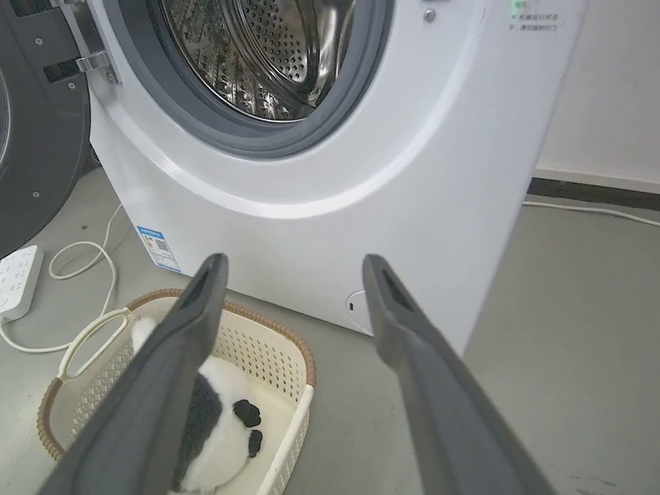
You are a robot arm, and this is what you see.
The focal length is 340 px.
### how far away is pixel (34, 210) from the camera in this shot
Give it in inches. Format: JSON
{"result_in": 16.7}

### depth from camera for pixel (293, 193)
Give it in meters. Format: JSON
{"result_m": 0.444}

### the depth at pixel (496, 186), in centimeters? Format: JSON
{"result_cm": 33.4}

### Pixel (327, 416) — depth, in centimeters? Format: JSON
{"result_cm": 48.7}

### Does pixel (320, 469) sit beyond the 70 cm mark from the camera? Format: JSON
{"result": false}

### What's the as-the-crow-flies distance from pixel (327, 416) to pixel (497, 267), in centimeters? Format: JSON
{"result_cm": 30.7}

